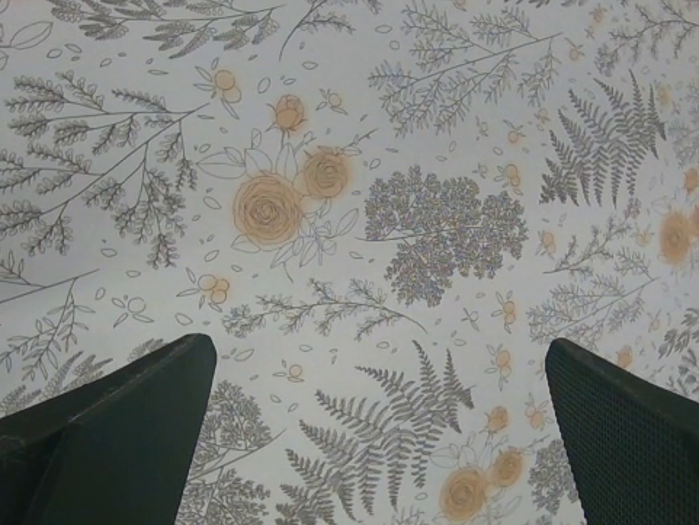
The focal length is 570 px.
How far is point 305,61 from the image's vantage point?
32.7 cm

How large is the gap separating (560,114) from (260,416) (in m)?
0.298

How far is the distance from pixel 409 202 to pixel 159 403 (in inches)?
10.36

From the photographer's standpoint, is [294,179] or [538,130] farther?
[538,130]

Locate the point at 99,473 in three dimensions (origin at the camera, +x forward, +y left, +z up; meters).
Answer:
(0.093, 0.041, -0.034)

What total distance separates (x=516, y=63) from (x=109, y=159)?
272 millimetres

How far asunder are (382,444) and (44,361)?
19.8 cm

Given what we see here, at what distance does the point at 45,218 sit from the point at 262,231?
105 mm

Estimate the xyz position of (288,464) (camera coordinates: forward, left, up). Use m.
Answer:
(0.330, 0.035, -0.118)

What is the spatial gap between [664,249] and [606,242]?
7.5 centimetres

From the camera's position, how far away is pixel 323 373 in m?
0.338

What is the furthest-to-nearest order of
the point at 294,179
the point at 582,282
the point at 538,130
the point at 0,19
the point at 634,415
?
1. the point at 582,282
2. the point at 538,130
3. the point at 294,179
4. the point at 0,19
5. the point at 634,415

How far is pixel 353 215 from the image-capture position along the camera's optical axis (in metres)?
0.343

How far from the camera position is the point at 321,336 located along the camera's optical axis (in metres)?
0.337

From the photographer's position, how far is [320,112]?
1.087 feet

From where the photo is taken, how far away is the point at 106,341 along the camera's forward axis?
0.286 metres

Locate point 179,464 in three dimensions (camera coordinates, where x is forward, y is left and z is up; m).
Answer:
(0.128, 0.038, -0.045)

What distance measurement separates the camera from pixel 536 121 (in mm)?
404

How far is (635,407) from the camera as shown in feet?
0.307

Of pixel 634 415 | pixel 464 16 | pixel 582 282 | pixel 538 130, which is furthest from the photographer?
pixel 582 282

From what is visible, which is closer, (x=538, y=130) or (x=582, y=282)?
(x=538, y=130)

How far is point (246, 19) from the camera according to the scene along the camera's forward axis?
31.1 centimetres

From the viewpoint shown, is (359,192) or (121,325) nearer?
(121,325)
